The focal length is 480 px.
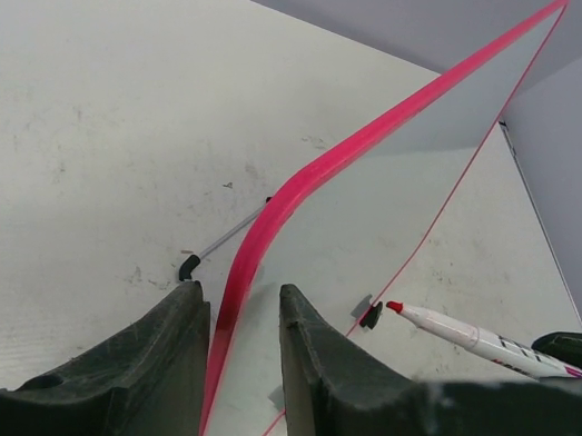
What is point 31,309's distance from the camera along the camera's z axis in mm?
325

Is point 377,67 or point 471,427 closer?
point 471,427

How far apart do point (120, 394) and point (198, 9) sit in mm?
577

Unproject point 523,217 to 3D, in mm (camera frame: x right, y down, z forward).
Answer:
(398, 0, 855)

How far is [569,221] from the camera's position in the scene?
93.2cm

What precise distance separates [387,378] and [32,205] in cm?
35.3

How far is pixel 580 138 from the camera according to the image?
0.931 metres

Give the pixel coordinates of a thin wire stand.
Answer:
[216, 244]

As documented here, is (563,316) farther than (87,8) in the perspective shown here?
Yes

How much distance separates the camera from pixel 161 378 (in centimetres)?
7.8

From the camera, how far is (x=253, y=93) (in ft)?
1.847

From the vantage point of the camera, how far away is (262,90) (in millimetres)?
575

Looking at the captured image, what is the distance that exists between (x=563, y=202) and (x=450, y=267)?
0.424 m

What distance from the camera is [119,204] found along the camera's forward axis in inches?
15.81

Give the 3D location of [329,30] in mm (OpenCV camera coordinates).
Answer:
(57, -283, 744)

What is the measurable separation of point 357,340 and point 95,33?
1.326ft

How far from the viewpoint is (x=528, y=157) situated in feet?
3.299

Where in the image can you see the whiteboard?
(390, 210)

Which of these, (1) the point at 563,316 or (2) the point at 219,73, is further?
(1) the point at 563,316
